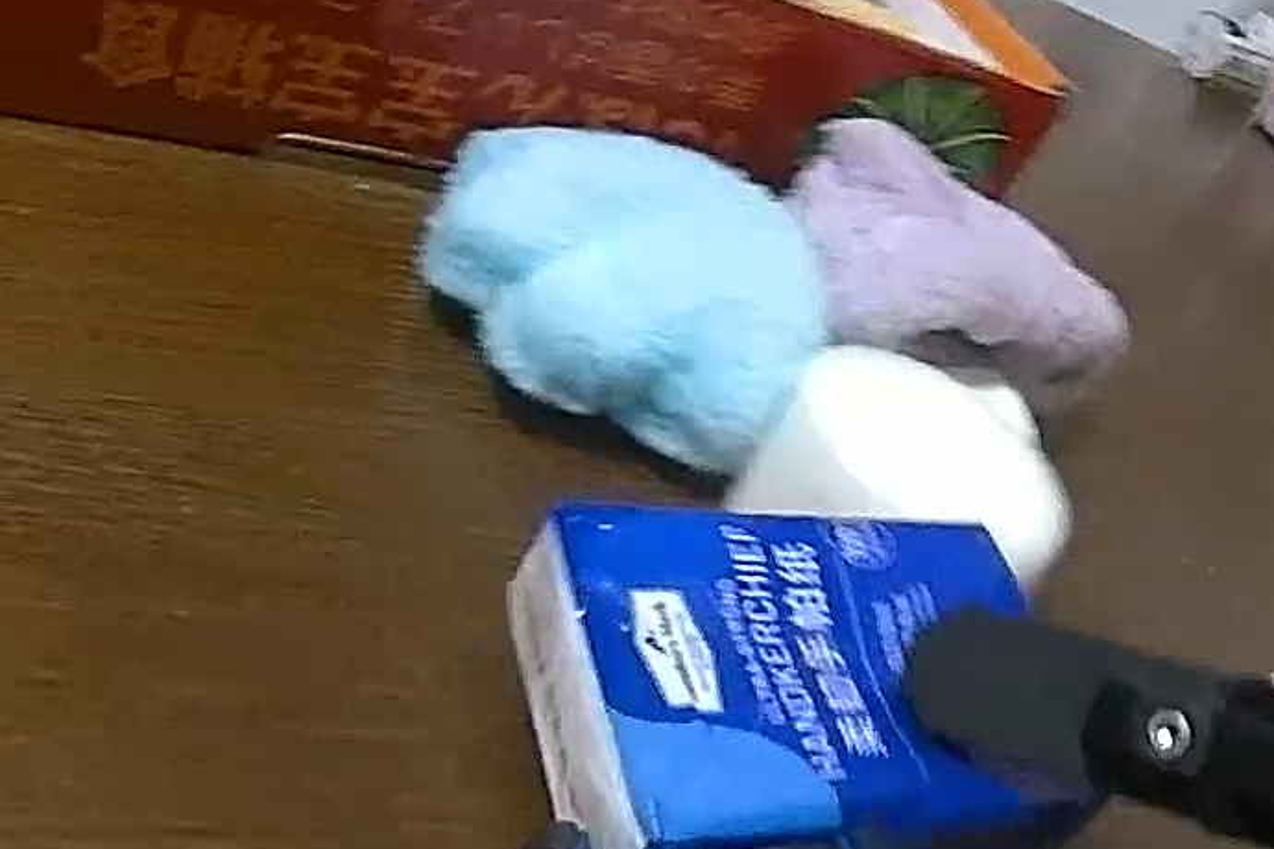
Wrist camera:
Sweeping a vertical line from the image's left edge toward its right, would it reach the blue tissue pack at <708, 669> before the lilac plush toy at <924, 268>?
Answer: yes
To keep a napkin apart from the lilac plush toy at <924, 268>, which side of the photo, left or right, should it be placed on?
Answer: left
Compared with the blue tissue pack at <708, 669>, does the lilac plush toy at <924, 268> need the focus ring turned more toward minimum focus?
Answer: no
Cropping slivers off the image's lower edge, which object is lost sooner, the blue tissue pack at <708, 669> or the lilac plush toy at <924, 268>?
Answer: the blue tissue pack
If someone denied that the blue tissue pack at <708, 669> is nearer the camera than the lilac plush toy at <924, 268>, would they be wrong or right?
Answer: wrong
